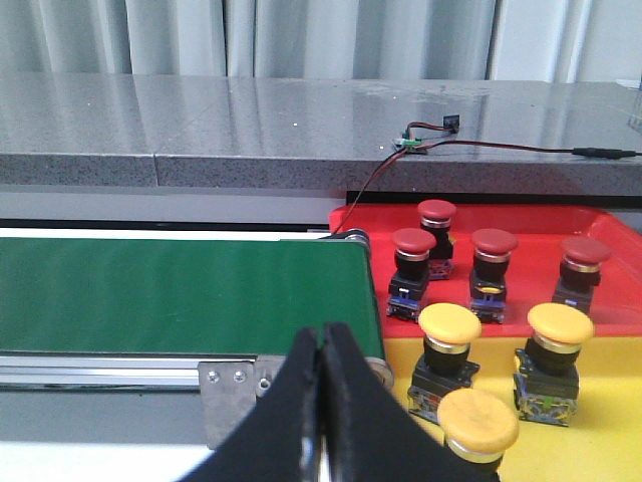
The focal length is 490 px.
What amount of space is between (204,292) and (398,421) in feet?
0.960

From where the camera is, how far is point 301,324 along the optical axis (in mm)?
319

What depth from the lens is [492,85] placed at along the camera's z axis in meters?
1.035

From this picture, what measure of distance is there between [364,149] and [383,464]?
0.546 m

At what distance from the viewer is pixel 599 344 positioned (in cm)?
36.8

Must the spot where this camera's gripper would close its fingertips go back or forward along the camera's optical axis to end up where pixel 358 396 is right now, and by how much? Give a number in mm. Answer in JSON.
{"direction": "back", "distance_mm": 35}

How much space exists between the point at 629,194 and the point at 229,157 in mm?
451

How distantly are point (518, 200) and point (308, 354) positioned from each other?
54.7 cm

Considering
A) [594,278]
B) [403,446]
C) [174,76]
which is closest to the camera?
[403,446]

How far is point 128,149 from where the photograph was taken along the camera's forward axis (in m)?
0.579

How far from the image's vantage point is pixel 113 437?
1.047ft

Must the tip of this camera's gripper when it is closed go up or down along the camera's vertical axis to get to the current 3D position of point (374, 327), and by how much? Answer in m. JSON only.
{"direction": "down", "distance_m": 0.031}

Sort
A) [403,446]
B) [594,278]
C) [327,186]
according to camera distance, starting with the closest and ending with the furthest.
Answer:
1. [403,446]
2. [594,278]
3. [327,186]

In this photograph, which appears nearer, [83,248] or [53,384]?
[53,384]

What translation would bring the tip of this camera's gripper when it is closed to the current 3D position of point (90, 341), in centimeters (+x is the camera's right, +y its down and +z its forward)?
(-14.0, 3.6, 18.4)

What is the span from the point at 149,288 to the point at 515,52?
1.048 meters

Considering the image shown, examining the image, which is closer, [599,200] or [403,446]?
[403,446]

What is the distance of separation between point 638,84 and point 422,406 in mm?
1032

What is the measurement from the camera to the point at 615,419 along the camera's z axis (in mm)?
334

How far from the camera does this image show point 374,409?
78 mm

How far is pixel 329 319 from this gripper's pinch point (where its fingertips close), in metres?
0.210

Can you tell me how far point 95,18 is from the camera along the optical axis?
1.101 metres

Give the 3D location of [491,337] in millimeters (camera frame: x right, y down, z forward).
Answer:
(128, 80, 367)

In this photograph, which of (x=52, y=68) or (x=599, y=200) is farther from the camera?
(x=52, y=68)

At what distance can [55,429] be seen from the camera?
1.042 feet

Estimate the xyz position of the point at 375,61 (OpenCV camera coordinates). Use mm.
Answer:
(136, -395, 1169)

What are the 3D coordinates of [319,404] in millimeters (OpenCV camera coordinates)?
(0, 30, 86)
